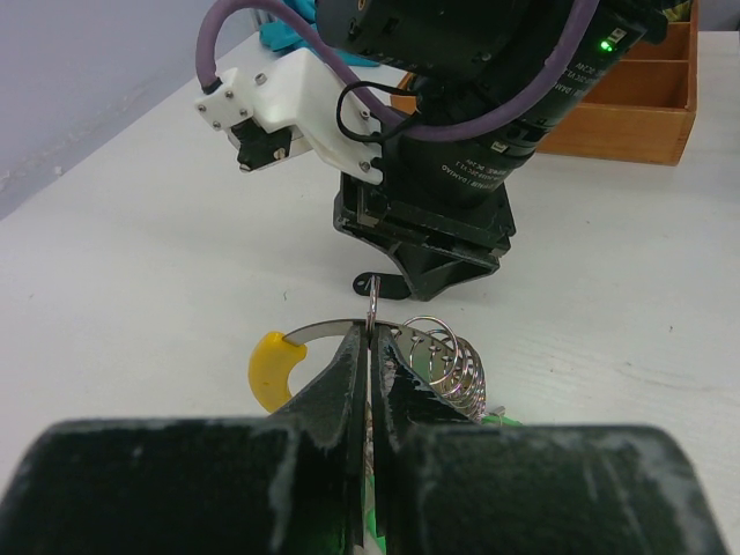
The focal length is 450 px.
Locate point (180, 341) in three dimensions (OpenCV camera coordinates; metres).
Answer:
(-0.148, 0.049, 0.340)

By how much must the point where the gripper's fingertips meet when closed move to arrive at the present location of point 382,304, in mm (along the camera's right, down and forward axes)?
(6, 1, 182)

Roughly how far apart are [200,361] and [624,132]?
0.38m

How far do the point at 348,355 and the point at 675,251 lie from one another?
0.996ft

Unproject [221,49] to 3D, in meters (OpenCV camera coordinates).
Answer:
(-0.255, -0.373, 0.734)

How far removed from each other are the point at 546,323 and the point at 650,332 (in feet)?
0.20

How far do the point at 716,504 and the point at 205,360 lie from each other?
0.31 metres

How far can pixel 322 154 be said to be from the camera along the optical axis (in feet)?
0.66

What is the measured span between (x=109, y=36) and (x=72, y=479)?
731 millimetres

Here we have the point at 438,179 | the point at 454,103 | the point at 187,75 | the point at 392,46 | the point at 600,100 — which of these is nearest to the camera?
the point at 392,46

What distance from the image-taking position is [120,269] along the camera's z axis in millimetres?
409

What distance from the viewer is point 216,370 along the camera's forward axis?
1.040 feet

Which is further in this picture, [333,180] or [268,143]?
[333,180]

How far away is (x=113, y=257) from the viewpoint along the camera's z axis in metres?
0.42

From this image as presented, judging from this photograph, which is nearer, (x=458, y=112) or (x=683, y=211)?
(x=458, y=112)

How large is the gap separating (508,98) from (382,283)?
18.4cm

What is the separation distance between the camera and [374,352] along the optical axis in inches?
4.64

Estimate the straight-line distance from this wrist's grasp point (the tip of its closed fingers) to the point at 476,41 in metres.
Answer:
0.11

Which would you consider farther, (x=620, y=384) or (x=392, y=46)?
(x=620, y=384)

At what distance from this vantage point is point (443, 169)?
21.8 cm

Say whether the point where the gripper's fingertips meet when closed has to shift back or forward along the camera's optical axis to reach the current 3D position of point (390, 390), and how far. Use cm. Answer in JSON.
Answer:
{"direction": "back", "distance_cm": 5.8}

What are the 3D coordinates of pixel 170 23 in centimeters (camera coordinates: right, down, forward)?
(-30.7, -37.7, 66.4)

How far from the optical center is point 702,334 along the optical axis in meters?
0.27

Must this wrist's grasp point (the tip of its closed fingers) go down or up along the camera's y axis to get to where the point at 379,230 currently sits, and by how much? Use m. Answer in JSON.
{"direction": "up", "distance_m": 0.043}

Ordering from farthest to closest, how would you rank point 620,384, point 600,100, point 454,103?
point 600,100 > point 620,384 > point 454,103

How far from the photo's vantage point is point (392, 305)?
0.33m

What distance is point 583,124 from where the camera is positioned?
383 mm
